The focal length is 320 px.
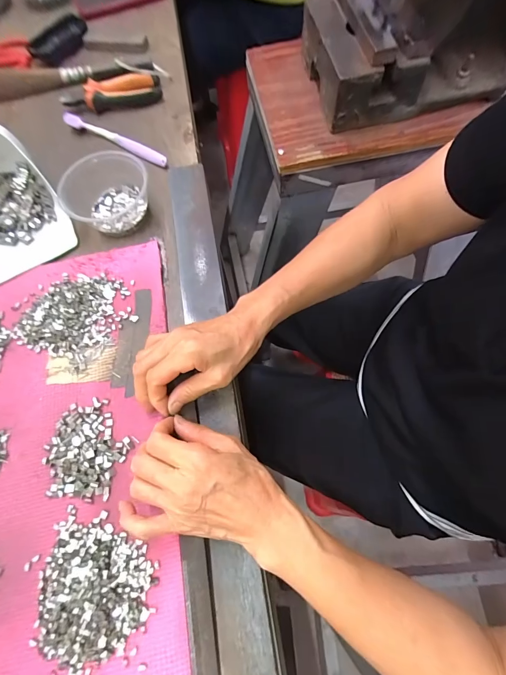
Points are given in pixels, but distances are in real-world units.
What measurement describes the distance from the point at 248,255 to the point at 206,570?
1081mm

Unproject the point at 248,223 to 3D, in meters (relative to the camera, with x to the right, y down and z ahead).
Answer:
(-0.015, -0.365, 1.021)

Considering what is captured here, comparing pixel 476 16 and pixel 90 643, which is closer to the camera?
pixel 90 643

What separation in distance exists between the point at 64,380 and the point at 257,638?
0.301 m

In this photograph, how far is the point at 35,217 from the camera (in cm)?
41.8

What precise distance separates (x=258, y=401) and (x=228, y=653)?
267 mm

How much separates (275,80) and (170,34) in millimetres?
204

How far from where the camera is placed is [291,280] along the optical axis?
328 mm

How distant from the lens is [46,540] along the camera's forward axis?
11.40 inches

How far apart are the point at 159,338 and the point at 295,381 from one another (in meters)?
0.255

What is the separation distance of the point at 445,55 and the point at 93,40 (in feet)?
1.897

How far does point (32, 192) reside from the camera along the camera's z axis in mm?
421

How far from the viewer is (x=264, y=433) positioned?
1.528 feet

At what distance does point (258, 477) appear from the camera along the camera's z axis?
26.2 centimetres

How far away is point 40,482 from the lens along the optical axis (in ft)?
1.012

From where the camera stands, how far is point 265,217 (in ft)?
3.524

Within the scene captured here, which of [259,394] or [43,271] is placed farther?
[259,394]

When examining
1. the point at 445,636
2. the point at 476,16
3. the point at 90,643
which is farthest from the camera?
the point at 476,16

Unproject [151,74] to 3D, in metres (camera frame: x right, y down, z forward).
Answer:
(-0.159, -0.410, 0.498)

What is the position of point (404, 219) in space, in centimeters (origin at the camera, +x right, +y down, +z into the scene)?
(15.5, -12.0, 32.6)

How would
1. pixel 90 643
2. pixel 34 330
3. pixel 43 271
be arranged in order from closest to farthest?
pixel 90 643 → pixel 34 330 → pixel 43 271

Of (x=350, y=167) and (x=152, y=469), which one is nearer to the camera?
(x=152, y=469)

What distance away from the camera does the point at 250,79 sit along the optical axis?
59.0cm
